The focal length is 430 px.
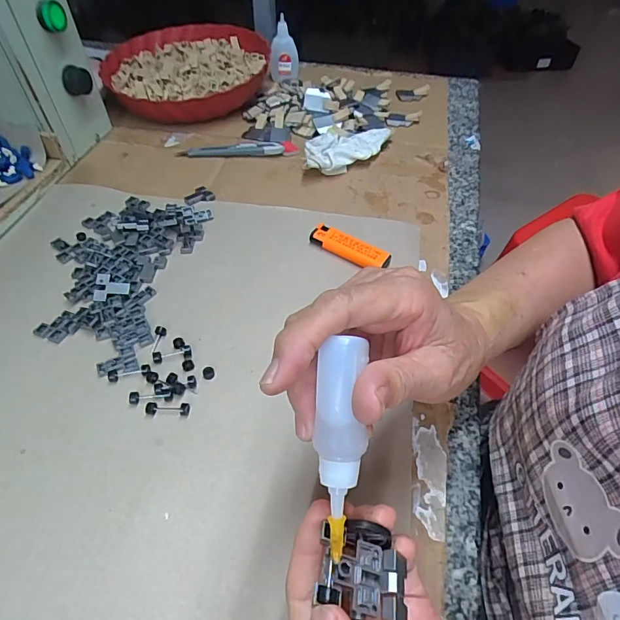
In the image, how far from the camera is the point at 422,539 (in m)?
0.266

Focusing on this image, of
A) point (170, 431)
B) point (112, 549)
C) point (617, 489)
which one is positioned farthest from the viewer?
point (170, 431)

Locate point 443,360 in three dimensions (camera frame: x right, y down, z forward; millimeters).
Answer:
(63, 24, 200)

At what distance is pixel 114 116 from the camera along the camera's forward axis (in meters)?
0.586

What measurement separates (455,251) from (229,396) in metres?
0.274

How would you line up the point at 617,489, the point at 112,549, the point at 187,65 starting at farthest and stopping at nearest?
the point at 187,65 > the point at 112,549 > the point at 617,489

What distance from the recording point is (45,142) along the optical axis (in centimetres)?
48.5

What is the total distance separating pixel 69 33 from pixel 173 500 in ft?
1.640

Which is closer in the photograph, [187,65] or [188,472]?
[188,472]

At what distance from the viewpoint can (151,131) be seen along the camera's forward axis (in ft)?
1.892

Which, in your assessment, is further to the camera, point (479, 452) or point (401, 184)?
point (401, 184)

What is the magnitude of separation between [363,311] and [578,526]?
0.142 m

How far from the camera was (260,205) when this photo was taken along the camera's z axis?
0.465m

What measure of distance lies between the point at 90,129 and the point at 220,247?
0.275 meters

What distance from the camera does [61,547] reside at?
0.850ft

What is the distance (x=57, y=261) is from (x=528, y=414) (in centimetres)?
42.4

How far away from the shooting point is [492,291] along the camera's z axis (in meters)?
0.277

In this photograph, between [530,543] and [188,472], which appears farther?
[188,472]

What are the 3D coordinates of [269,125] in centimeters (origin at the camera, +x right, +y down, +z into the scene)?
(-5.5, -25.2, 58.2)

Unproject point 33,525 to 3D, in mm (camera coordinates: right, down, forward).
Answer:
(-173, 135, 267)

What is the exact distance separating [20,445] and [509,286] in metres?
0.357

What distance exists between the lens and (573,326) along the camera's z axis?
0.231 m

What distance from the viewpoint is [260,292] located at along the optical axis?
0.397 m
